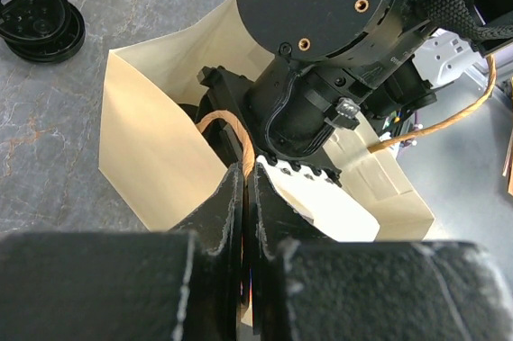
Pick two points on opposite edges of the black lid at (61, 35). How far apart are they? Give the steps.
Real span: about 8.2 cm
Opposite edges: (23, 59), (84, 22)
Span in the image = sqrt((84 - 23)^2 + (59 - 22)^2) = 71 px
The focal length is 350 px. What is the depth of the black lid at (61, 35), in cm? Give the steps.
Depth = focal length * real span / span in the image = 350 * 8.2 / 71 = 40.4 cm
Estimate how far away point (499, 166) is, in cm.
71.4
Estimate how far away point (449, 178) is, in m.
0.645
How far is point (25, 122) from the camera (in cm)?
40.3
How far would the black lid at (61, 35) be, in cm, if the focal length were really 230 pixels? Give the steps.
Depth = focal length * real span / span in the image = 230 * 8.2 / 71 = 26.6 cm
